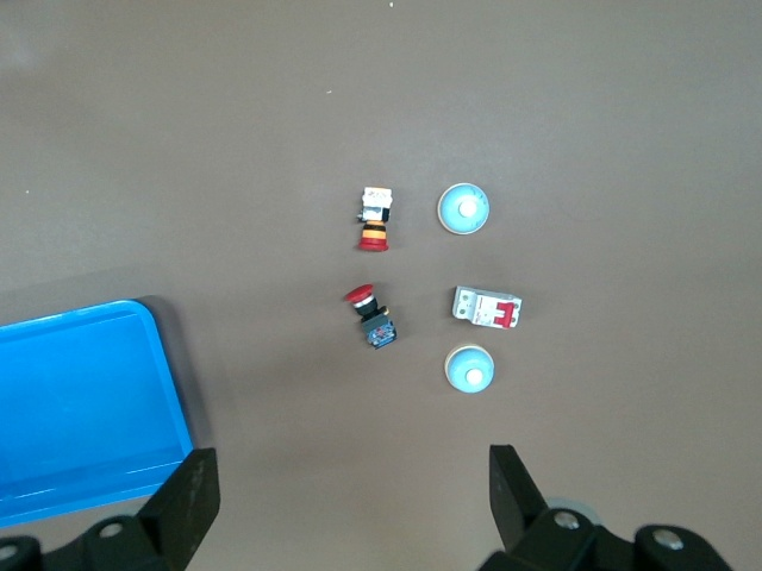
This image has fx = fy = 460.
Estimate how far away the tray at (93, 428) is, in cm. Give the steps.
True size ≈ 26.4 cm
Edge pixels: (57, 314), (100, 504)
Size in pixels = √((100 − 57)² + (504 − 314)²) = 195 px
Depth = focal length × true size / size in pixels = 460 × 26.4 / 195 = 62.3 cm
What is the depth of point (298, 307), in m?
0.61
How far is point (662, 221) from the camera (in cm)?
59.9
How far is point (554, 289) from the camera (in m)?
0.61
